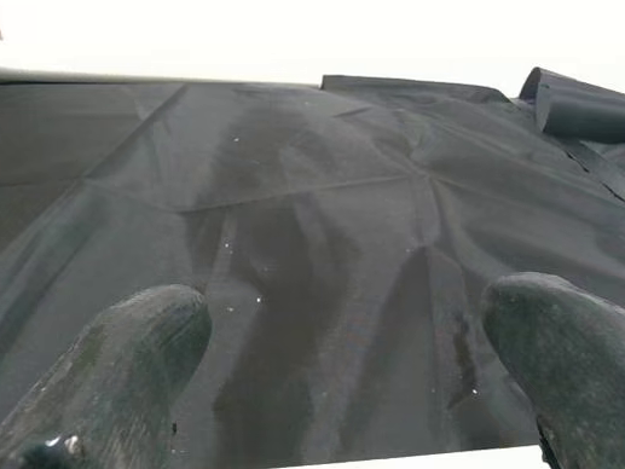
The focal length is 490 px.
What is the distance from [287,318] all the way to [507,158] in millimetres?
230

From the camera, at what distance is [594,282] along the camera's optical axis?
243 mm

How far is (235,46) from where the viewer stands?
550 millimetres

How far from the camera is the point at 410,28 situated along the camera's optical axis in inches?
21.33

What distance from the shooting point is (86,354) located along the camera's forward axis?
0.067m

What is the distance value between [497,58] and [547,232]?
346mm

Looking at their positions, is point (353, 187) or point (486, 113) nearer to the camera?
point (353, 187)

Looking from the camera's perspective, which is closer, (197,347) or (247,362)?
(197,347)

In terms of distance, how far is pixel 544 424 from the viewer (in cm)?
8.4

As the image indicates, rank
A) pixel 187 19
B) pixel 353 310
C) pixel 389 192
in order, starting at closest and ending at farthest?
pixel 353 310, pixel 389 192, pixel 187 19

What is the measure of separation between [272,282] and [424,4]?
17.02 inches

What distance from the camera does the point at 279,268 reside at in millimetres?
235

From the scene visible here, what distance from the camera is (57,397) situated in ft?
0.197

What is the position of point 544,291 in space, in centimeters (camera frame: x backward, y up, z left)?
(-8.5, -1.0, -4.1)

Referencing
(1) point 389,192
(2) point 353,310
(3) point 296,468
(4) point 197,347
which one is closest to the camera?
(4) point 197,347

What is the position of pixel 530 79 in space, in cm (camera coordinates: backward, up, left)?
(-52.9, 16.7, -23.3)

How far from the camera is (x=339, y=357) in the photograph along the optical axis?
19.3 cm

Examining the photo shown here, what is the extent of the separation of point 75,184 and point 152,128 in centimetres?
8.8

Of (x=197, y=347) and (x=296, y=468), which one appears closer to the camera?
(x=197, y=347)

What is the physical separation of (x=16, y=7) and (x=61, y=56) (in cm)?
15.5

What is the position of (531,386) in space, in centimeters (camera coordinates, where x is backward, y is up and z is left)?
(-8.6, -2.7, -3.9)

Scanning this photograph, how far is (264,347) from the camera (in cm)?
19.5

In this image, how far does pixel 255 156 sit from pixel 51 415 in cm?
27.9
